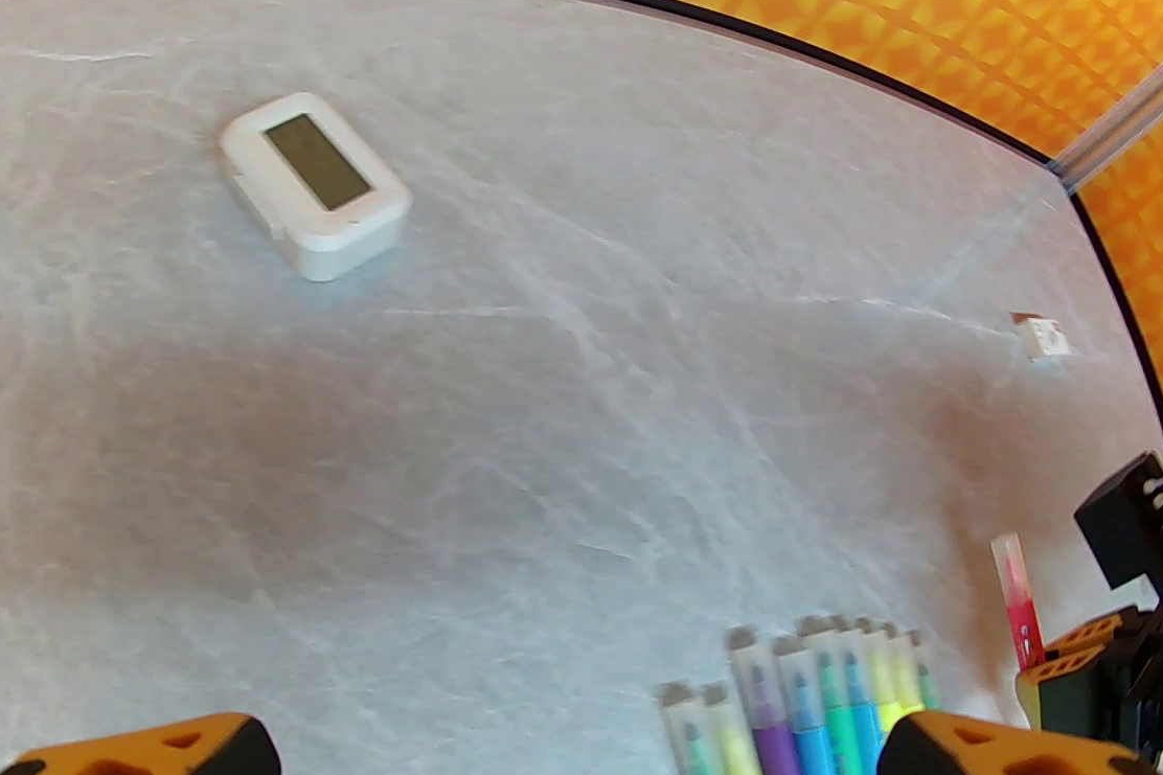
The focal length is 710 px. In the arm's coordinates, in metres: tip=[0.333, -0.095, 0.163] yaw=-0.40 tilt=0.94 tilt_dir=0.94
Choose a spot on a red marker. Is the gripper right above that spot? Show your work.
Red marker: at (1009, 560)
Spot straight below the gripper: (396, 716)
Error right in the image ~ 0.278 m
Error up in the image ~ 0.049 m
Image right, in the arm's axes = (cos(yaw), sin(yaw)) = (cos(-0.40), sin(-0.40)) = (0.921, -0.389)
Image up, in the arm's axes = (-sin(yaw), cos(yaw)) = (0.389, 0.921)
Move = error right * image right + error up * image up = 0.278 * (0.921, -0.389) + 0.049 * (0.389, 0.921) = (0.275, -0.063) m
Target = tip + move = (0.333, -0.095) + (0.275, -0.063) = (0.608, -0.158) m
Distance to move = sqrt(0.275**2 + (-0.063)**2) = 0.282 m
Lined up (within 0.02 m)? 0.282 >= 0.02, so no
